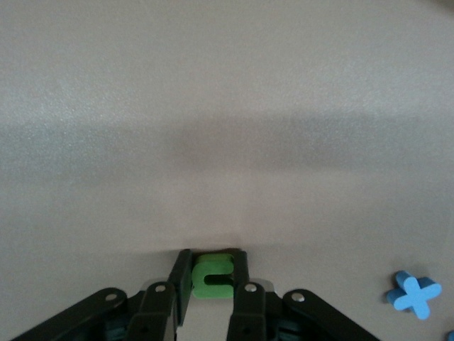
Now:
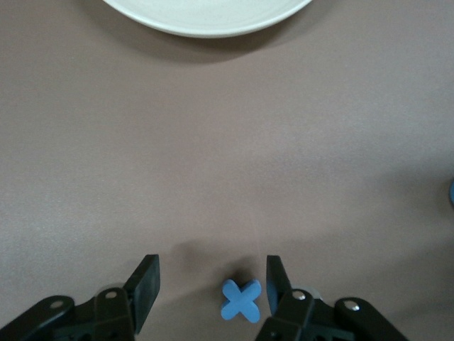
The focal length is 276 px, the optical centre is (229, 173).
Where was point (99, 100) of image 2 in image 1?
[340, 29]
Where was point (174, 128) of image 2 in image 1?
[411, 94]
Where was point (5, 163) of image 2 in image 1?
[210, 76]
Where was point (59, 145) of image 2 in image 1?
[277, 73]
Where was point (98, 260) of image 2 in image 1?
[284, 216]
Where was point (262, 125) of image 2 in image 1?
out of view
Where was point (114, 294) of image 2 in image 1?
on the gripper
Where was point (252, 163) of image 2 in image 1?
out of view
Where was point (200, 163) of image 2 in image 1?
[423, 143]
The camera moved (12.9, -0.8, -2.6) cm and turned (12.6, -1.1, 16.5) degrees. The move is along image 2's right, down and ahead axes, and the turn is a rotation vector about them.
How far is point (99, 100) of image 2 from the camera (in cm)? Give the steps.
Same point in image 1: (340, 29)
Lens distortion: small
Without the rotation = (340, 29) rotated by (-12.6, 1.1, -16.5) degrees = (302, 75)
Disparity in x = 302 − 99 = 203 px
Pixels from centre = 302 − 229 = 73 px
Depth = (focal length × move right − pixels from centre × move ahead) ÷ disparity = (276 × 12.9 − 73 × (-2.6)) ÷ 203 = (3560.4 − (-189.8)) ÷ 203 = 3750.2 ÷ 203 = 18.5 cm
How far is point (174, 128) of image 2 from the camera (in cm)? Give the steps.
Same point in image 1: (411, 94)
Lens distortion: small
Without the rotation = (411, 94) rotated by (-12.6, 1.1, -16.5) degrees = (388, 109)
Disparity in x = 388 − 174 = 214 px
Pixels from centre = 388 − 229 = 159 px
Depth = (focal length × move right − pixels from centre × move ahead) ÷ disparity = (276 × 12.9 − 159 × (-2.6)) ÷ 214 = (3560.4 − (-413.4)) ÷ 214 = 3973.8 ÷ 214 = 18.6 cm
